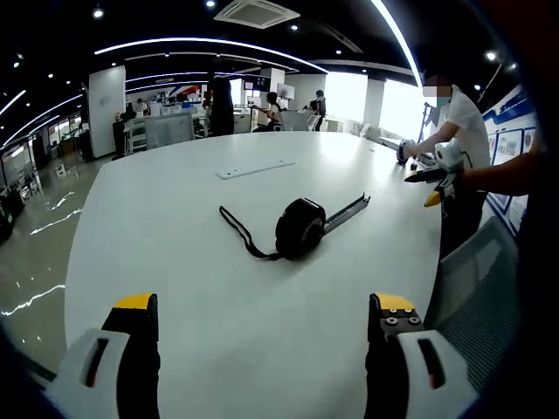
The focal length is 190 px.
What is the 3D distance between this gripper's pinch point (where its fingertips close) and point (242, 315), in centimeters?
11.6

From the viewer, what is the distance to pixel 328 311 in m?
0.211

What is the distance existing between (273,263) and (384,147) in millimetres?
1961

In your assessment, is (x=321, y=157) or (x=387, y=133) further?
(x=387, y=133)

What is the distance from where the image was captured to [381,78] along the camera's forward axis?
3.564 m

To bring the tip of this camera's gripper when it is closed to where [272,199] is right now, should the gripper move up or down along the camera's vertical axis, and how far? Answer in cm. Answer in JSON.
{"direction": "up", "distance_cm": 8.9}

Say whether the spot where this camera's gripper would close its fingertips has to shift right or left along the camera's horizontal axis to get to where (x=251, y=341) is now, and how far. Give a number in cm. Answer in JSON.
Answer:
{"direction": "left", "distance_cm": 2.5}

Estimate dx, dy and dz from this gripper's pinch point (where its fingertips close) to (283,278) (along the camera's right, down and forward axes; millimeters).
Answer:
(15, 37, 140)

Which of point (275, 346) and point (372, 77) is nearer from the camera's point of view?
point (275, 346)

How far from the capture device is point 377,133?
4.248 m

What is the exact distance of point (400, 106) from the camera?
3483 mm

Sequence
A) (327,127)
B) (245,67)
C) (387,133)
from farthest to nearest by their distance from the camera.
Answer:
(245,67) > (327,127) > (387,133)

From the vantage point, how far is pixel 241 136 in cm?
108.5

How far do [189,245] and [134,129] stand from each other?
9.817 ft

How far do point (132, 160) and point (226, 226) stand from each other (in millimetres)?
713

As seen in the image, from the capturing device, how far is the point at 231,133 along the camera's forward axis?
2921mm

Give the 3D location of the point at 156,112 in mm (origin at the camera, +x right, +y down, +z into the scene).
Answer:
(-3250, -2857, 3955)

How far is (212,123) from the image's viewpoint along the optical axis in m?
2.716

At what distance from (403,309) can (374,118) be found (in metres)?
5.855

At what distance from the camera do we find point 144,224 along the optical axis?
317 millimetres

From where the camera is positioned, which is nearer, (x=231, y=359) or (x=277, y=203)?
(x=231, y=359)

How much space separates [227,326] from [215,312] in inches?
0.94

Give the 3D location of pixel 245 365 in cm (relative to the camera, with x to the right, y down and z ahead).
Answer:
(-2.7, 16.4, 14.7)

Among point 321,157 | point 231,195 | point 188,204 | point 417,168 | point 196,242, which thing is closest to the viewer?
point 196,242

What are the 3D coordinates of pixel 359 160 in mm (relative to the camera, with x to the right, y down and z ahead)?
(477, -282, 888)

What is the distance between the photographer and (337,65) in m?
4.414

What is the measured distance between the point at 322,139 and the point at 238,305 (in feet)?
4.406
